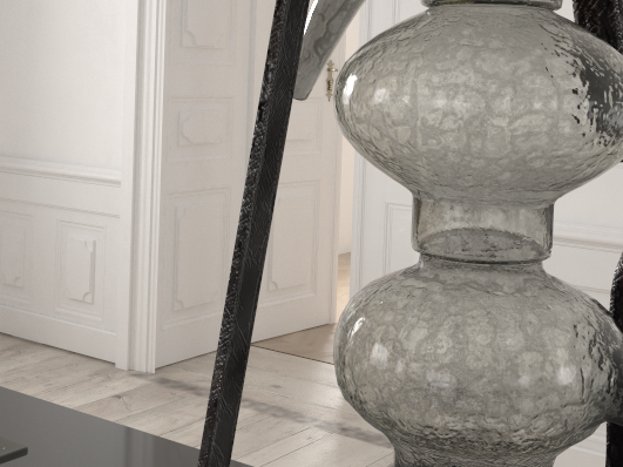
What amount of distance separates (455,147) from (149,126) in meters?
3.98

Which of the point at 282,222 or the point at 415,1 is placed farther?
the point at 282,222

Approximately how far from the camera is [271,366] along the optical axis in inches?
177

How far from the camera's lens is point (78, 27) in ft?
14.5

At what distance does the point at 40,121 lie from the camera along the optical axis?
4.62m

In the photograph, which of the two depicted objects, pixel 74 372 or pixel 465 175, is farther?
pixel 74 372

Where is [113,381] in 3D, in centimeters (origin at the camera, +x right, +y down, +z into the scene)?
(-78, 58, 422)

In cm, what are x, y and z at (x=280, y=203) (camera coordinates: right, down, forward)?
(-14, -14, 486)

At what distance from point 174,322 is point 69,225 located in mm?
630

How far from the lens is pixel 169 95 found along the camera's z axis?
14.0ft

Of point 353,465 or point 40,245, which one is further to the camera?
point 40,245

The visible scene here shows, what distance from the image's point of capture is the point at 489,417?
324 mm

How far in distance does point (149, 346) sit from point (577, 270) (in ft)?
6.23

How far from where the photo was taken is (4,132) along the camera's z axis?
4.78 metres

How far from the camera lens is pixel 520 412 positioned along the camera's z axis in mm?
323

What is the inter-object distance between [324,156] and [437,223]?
4.73 metres

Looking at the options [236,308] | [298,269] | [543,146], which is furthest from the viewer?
[298,269]

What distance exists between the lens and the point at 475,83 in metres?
0.31

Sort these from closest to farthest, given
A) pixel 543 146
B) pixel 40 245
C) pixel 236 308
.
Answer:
pixel 543 146 → pixel 236 308 → pixel 40 245

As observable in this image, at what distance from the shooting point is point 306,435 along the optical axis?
3.68m

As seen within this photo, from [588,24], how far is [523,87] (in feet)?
0.39

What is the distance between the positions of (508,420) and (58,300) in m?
4.49

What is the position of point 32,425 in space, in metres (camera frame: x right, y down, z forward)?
(-0.28, 0.19, 1.08)
